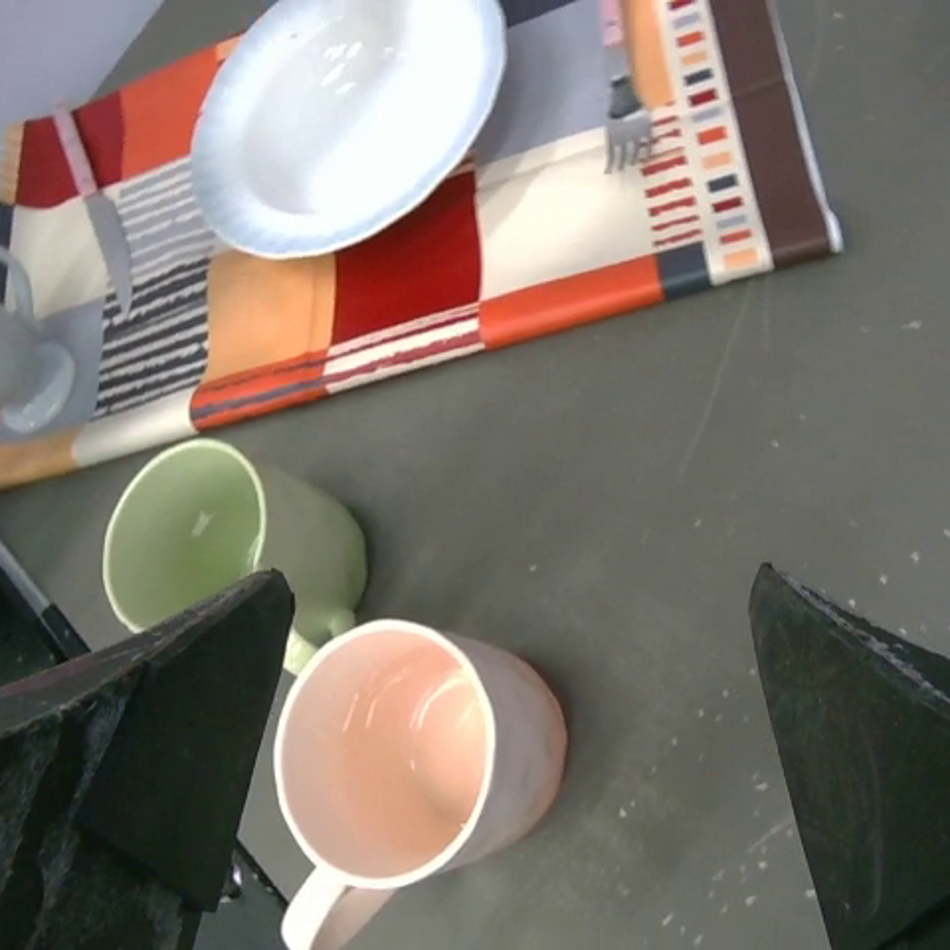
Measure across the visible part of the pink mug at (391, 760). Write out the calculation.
Actual span ~ 10.5 cm
Endpoints: (289, 823), (535, 672)
Apparent span = sqrt((535 - 289)**2 + (823 - 672)**2) = 289 px
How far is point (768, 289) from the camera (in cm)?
35.9
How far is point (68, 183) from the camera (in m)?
0.568
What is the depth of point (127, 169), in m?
0.554
